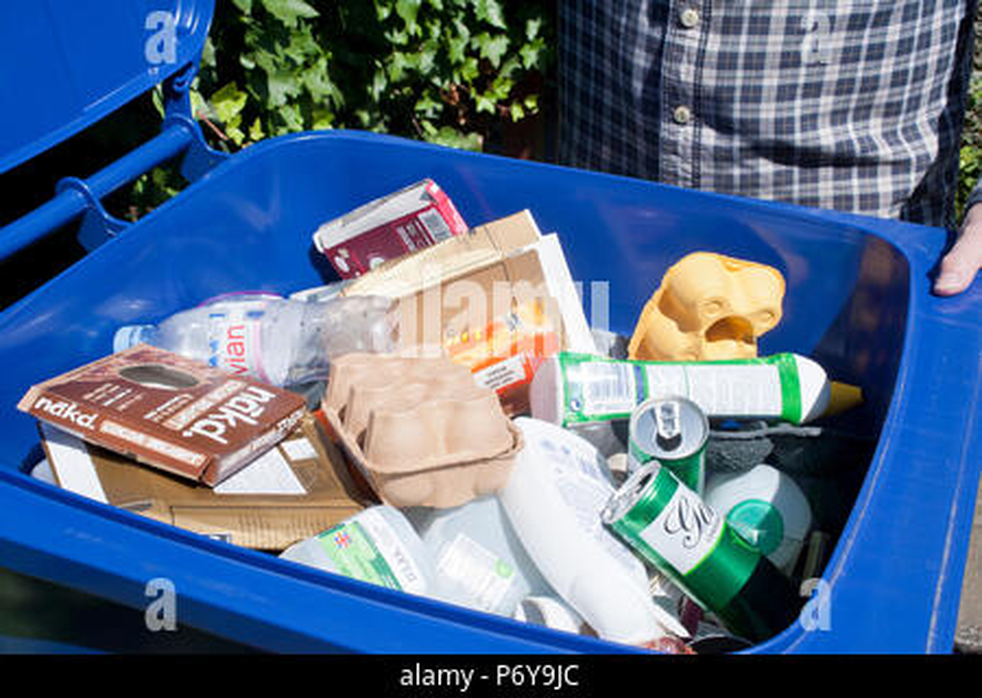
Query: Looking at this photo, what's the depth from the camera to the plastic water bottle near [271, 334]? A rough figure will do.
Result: Around 94cm.
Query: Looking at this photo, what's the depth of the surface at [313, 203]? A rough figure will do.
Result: Around 106cm.
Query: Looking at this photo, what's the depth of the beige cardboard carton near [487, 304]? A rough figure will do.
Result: Around 92cm.
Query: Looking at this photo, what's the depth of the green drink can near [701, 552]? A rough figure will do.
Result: Around 75cm.
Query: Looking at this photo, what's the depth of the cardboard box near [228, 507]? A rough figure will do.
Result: Around 77cm.
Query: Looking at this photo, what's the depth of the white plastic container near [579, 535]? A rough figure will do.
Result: Around 77cm.
